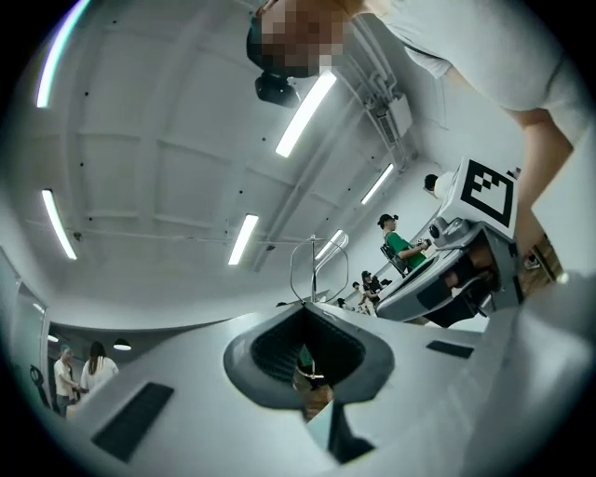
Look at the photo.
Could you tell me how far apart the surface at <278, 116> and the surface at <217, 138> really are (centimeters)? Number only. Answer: 108.0
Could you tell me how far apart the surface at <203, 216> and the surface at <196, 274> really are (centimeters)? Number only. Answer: 170.1
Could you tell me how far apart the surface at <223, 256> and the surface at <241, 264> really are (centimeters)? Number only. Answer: 59.7
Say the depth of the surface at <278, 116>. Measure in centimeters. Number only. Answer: 195.8
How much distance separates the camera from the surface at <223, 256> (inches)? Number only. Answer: 137.5
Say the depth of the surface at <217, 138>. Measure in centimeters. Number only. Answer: 177.7
